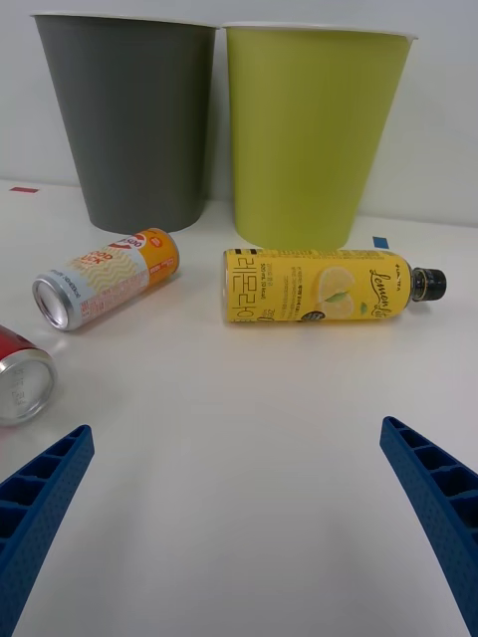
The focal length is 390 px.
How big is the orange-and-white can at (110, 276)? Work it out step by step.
Real span: about 13.9 cm
Opposite edges: (39, 310), (176, 247)
Span in the image = sqrt((176 - 39)^2 + (310 - 247)^2) = 151 px
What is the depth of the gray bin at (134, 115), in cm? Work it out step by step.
Real span: about 22.8 cm
Opposite edges: (112, 230), (124, 18)
Span in the image = sqrt((124 - 112)^2 + (230 - 18)^2) = 212 px
Depth = focal length * real span / span in the image = 390 * 22.8 / 212 = 41.9 cm
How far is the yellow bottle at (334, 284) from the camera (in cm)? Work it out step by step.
Real span: about 5.9 cm
Opposite edges: (334, 252), (334, 318)
Span in the image = 318 - 252 = 66 px
Depth = focal length * real span / span in the image = 390 * 5.9 / 66 = 34.9 cm
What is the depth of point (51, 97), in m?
0.578
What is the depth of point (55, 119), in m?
0.598
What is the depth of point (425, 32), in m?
0.472
